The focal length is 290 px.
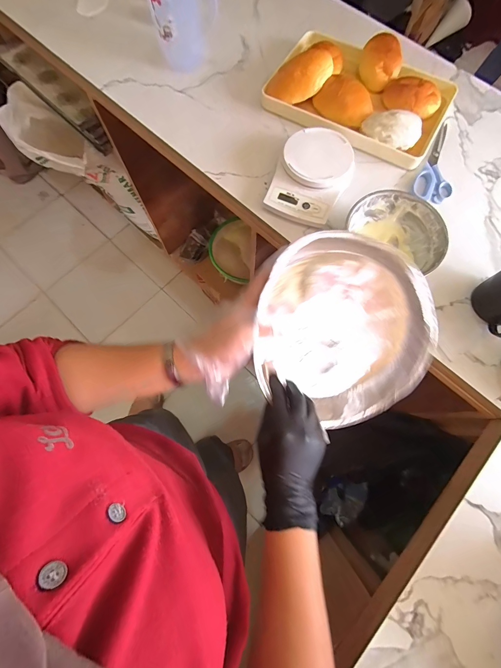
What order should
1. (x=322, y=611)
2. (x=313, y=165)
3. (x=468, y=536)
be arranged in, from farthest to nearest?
(x=313, y=165) → (x=468, y=536) → (x=322, y=611)

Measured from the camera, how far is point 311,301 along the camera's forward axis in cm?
36.1

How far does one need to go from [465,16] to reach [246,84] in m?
1.850

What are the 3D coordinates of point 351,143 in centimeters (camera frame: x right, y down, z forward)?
(19.1, -36.2, 54.2)

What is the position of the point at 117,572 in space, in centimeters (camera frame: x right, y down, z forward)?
(-8.2, 14.7, 17.6)

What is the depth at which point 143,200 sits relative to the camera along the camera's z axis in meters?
1.020

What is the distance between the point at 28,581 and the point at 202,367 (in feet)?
0.589

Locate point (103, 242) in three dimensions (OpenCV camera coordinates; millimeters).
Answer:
(-740, -461, 1435)

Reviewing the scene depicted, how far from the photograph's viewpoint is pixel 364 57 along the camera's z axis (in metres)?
0.563

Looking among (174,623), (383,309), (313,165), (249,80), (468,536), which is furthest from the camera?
(249,80)

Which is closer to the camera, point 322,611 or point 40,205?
point 322,611

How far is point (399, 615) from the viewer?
0.363 meters

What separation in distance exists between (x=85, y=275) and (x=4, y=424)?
140.7cm

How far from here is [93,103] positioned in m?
0.675

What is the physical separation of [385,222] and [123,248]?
1.266 metres

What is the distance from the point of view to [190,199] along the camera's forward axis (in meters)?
1.090

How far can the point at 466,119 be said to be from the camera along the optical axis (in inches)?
22.80

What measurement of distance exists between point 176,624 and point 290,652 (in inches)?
5.67

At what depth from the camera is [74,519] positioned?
0.178 m

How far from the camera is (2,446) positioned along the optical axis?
0.174m

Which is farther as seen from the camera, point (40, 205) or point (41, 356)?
point (40, 205)

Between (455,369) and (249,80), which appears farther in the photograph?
(249,80)
